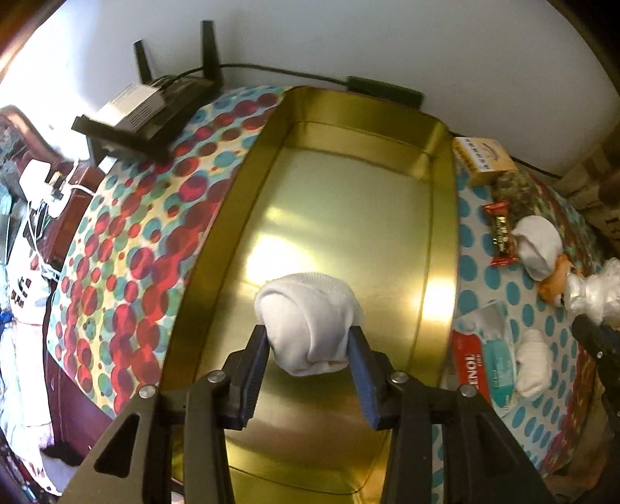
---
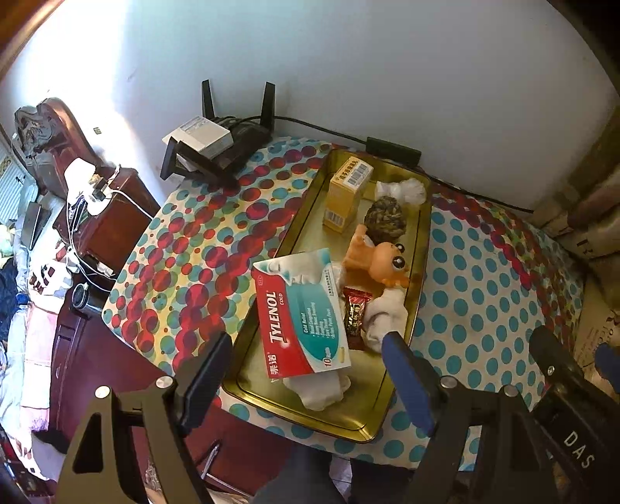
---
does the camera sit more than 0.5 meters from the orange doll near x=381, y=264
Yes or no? no
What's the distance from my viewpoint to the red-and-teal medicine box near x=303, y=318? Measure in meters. 0.191
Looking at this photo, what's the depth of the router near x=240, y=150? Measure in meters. 0.350
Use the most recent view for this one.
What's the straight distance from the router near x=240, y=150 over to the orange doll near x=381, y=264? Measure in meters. 0.289
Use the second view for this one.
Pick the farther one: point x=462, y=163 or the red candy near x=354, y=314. point x=462, y=163
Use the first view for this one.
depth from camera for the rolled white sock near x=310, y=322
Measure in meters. 0.106
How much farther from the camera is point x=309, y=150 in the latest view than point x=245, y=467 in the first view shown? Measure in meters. 0.254
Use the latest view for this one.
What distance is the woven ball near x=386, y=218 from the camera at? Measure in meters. 0.264
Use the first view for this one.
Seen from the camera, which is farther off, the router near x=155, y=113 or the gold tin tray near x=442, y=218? router
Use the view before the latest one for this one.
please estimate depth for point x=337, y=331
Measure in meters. 0.116
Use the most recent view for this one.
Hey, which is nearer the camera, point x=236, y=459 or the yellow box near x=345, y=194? yellow box near x=345, y=194
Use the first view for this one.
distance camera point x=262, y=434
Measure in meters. 0.142
